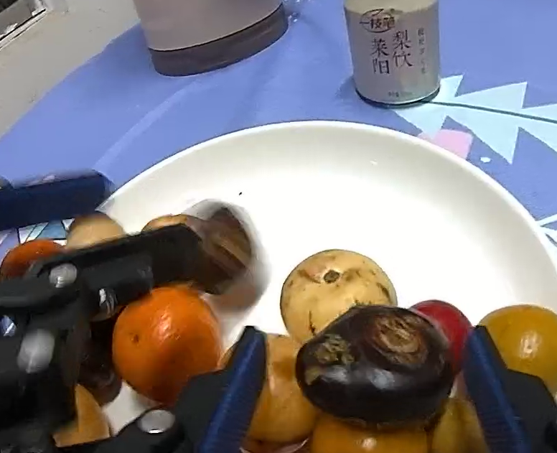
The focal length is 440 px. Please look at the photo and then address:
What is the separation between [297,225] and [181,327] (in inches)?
3.67

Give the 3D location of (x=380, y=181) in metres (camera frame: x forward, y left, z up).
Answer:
(0.219, -0.052, 0.023)

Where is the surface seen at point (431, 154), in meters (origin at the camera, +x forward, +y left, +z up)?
(0.200, -0.072, 0.035)

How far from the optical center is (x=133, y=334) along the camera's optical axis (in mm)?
160

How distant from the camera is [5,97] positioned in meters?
1.11

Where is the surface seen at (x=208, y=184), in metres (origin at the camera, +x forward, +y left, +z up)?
(0.251, 0.041, 0.024)

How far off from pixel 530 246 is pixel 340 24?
0.34 m

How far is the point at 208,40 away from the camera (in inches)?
15.68

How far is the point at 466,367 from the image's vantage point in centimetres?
10.3

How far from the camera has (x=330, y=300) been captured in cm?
15.1

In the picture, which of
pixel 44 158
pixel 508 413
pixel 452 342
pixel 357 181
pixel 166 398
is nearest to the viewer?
pixel 508 413

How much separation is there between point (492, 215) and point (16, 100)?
4.527ft

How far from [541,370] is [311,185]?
15.4cm

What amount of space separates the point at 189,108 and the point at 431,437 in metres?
0.32

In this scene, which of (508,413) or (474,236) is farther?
(474,236)

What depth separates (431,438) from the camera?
0.12 meters

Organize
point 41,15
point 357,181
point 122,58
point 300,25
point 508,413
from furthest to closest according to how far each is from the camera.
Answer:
point 41,15 → point 122,58 → point 300,25 → point 357,181 → point 508,413

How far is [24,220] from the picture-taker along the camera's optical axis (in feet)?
0.51

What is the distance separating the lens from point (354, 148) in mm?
226

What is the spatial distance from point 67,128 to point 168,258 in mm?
323

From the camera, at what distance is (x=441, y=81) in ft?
1.02

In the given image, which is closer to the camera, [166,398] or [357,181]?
[166,398]

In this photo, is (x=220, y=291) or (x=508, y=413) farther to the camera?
(x=220, y=291)
